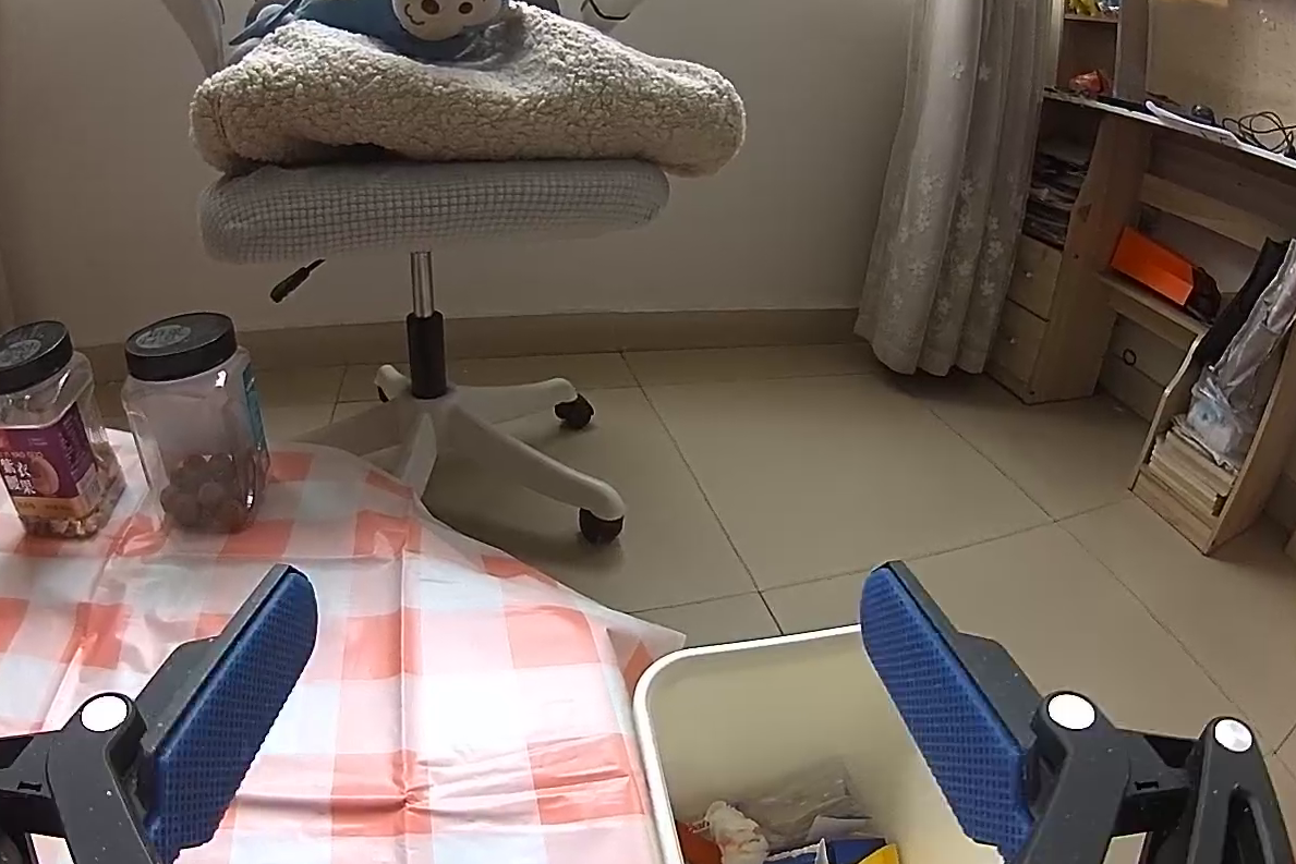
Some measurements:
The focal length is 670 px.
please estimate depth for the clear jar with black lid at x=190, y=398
It's roughly 43.3 centimetres from the lens.
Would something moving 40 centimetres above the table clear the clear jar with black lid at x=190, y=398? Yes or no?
yes
